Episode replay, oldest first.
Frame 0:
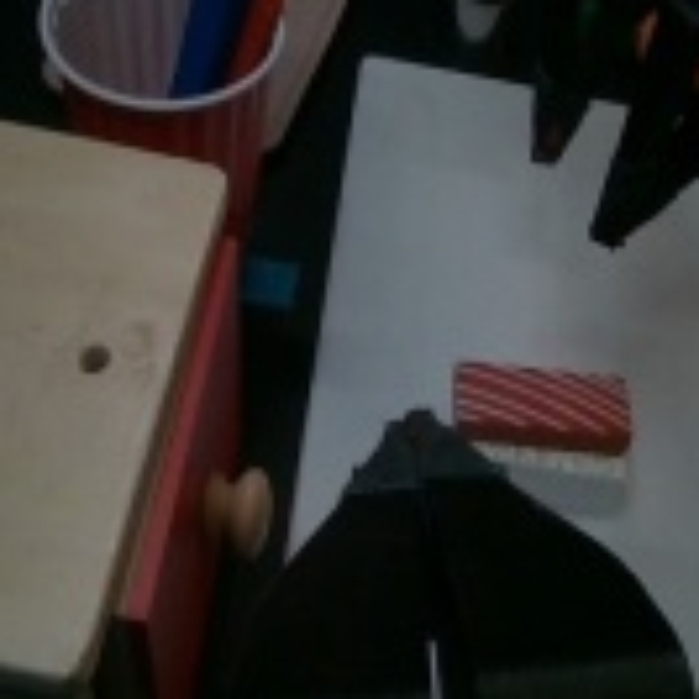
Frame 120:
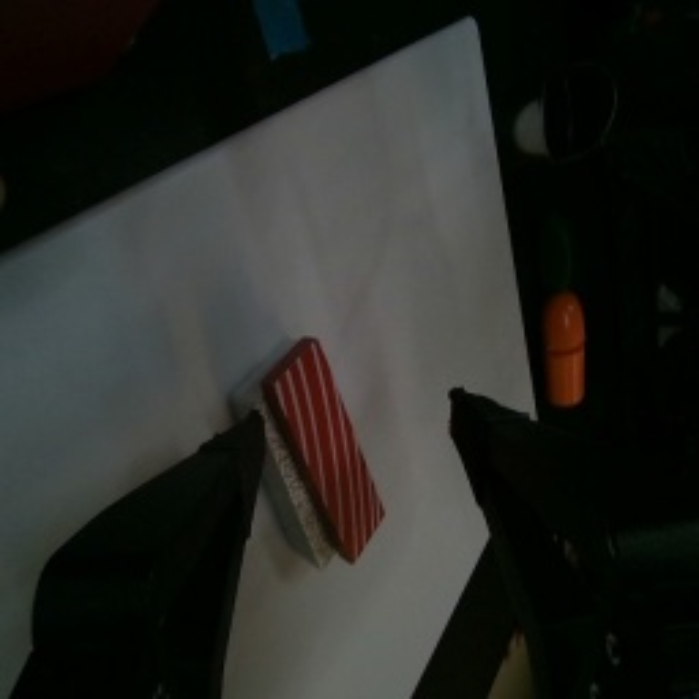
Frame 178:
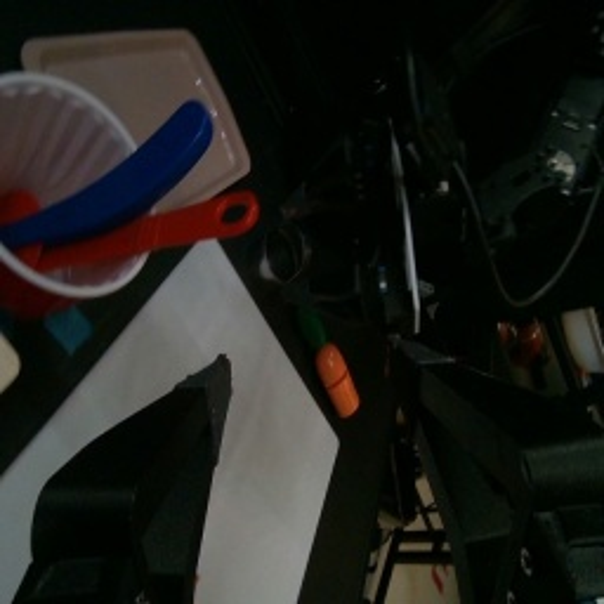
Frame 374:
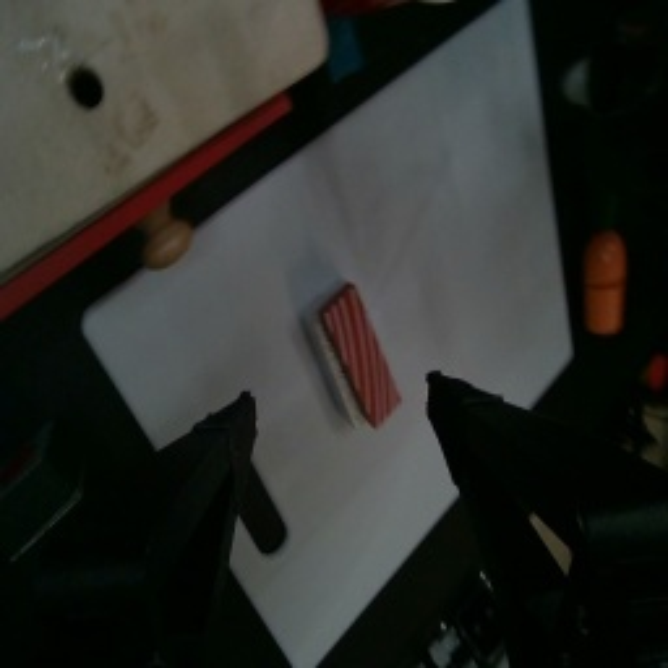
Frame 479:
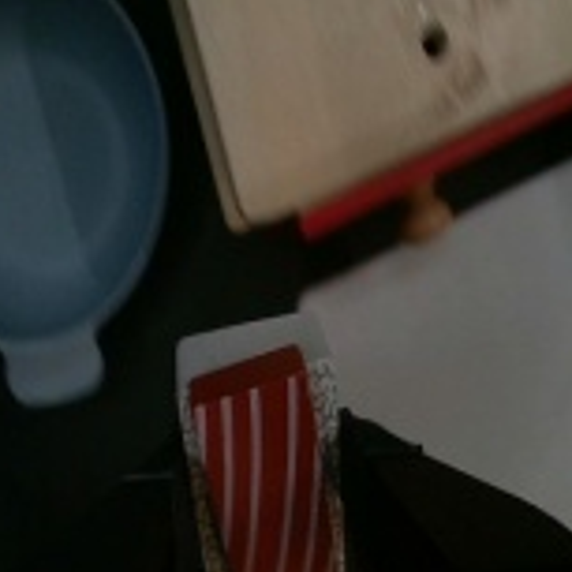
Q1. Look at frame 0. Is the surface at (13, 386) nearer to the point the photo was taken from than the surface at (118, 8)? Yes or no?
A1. Yes

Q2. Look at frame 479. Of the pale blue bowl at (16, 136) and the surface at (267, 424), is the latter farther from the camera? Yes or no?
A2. No

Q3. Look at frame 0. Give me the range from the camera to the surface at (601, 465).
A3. 346 millimeters

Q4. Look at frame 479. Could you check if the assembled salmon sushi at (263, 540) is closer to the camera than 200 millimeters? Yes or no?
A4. Yes

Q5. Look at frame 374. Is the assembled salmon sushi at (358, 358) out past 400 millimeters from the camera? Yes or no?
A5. No

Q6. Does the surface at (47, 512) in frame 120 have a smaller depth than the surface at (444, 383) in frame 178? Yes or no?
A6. No

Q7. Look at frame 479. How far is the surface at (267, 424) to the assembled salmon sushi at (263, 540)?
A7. 22 millimeters

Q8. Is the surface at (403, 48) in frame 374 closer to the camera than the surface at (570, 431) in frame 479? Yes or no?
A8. Yes

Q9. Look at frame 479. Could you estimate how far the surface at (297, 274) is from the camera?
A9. 304 millimeters

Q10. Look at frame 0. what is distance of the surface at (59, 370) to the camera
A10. 230 millimeters

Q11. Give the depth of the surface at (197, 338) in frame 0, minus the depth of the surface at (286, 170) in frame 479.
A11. 64 millimeters

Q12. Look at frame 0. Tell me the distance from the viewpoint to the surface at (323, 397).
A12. 370 millimeters

